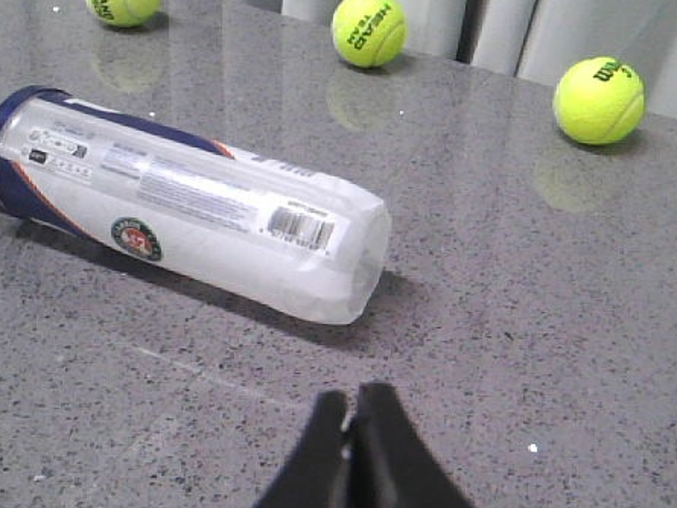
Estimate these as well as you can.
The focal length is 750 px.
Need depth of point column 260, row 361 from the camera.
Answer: 14.5 in from the camera.
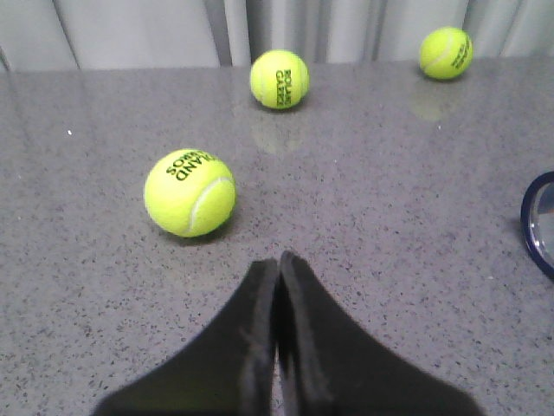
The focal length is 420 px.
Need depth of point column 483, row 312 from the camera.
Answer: 11.2 in from the camera.
